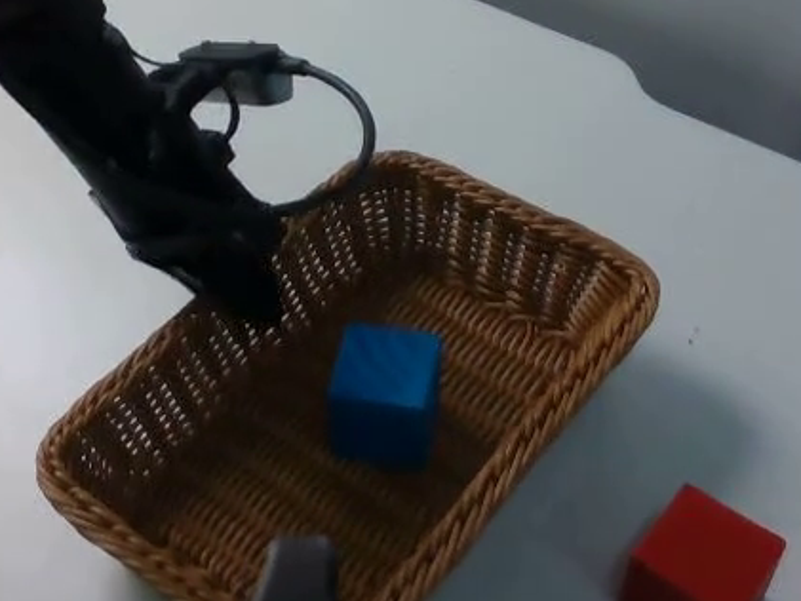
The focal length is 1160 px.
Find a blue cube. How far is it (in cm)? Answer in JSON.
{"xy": [387, 394], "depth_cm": 56.3}
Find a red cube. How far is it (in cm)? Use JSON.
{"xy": [701, 573], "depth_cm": 50.0}
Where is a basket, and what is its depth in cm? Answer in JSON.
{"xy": [583, 316], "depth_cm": 63.0}
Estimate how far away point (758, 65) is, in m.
0.78
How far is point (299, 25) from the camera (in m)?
0.89
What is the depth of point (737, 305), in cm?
66.2
